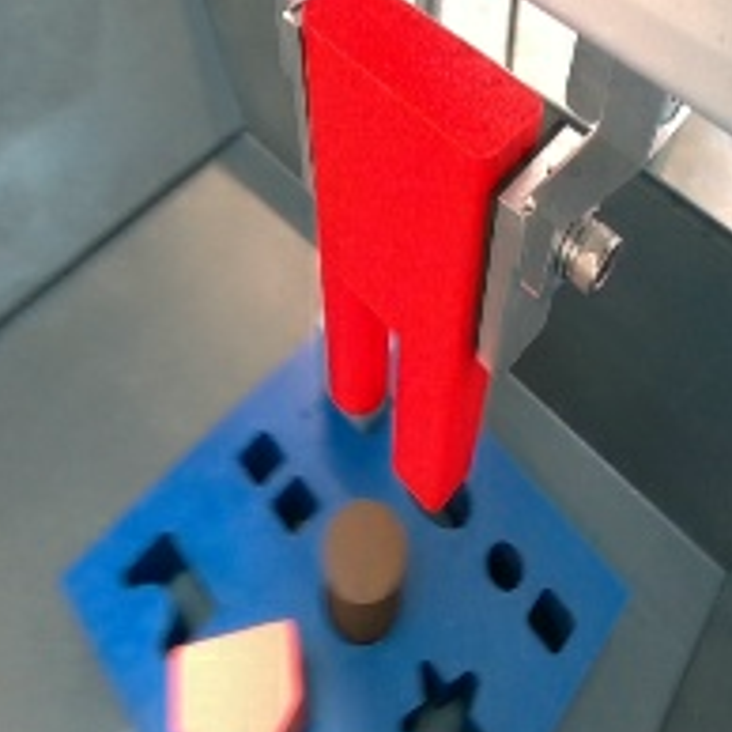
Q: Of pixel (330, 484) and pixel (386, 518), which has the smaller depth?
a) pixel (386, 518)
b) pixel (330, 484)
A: a
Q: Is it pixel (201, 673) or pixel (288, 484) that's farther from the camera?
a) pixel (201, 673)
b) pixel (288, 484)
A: b
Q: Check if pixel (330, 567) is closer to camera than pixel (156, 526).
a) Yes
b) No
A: a
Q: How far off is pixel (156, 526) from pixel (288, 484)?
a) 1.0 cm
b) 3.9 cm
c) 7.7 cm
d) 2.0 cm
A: c
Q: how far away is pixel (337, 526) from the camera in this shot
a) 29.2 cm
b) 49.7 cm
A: a
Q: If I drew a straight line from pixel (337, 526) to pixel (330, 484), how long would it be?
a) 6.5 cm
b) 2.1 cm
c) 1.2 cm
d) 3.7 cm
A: a
